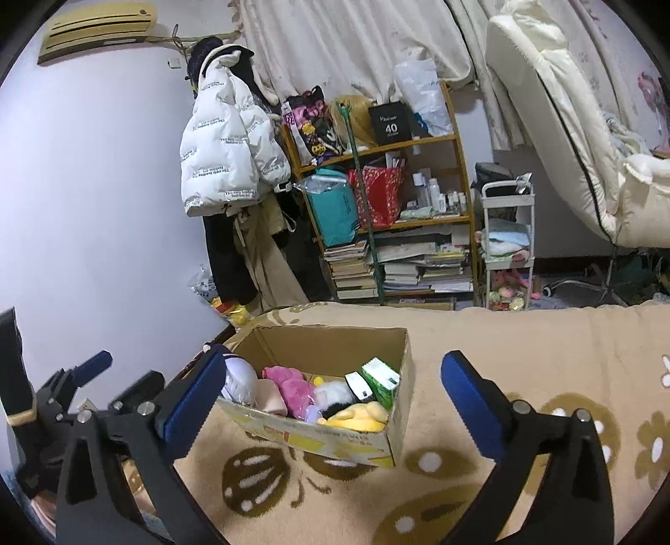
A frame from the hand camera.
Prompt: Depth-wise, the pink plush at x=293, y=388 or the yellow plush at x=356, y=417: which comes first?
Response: In this photo, of the pink plush at x=293, y=388 and the yellow plush at x=356, y=417, the one closer to the camera is the yellow plush.

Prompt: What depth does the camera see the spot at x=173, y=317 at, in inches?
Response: The depth of the spot at x=173, y=317 is 42.8 in.

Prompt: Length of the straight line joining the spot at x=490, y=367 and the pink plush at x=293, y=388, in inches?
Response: Measured point to point, the spot at x=490, y=367 and the pink plush at x=293, y=388 are 11.6 in apart.

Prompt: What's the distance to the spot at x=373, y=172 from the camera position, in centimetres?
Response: From where the picture was taken, the spot at x=373, y=172 is about 93.4 cm away.

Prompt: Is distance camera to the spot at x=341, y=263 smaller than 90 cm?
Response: no

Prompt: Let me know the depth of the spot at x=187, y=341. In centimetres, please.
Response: From the viewpoint of this photo, the spot at x=187, y=341 is 115.2 cm away.

